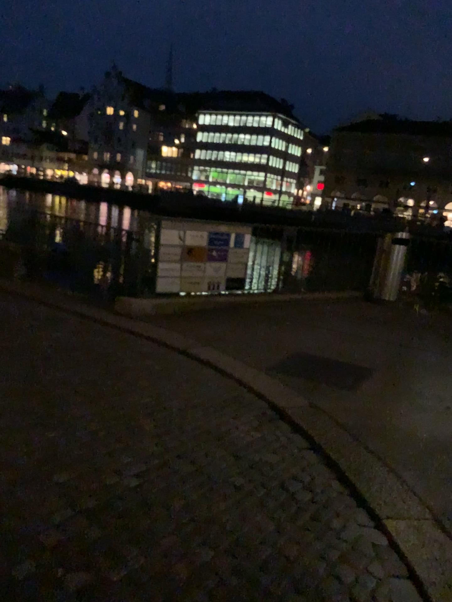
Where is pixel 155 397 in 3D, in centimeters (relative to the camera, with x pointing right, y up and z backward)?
(-51, -75, -369)

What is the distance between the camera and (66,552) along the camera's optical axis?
1.95m

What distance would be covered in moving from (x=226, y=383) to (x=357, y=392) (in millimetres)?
1090

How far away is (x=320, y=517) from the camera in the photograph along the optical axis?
2400 mm

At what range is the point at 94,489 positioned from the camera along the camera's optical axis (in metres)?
2.39

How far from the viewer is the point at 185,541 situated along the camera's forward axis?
210 cm

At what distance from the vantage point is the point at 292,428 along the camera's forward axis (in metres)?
3.45

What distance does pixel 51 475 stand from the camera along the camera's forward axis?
246 cm

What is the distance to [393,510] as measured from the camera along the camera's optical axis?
2520 millimetres

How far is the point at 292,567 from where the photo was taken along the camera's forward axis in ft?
6.64

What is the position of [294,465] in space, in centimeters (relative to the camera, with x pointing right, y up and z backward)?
(40, -99, -291)

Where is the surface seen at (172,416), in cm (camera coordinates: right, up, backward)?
(-36, -82, -339)

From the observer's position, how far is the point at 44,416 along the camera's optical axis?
3.10m

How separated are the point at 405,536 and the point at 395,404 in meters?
1.72

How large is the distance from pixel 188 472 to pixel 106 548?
721 millimetres
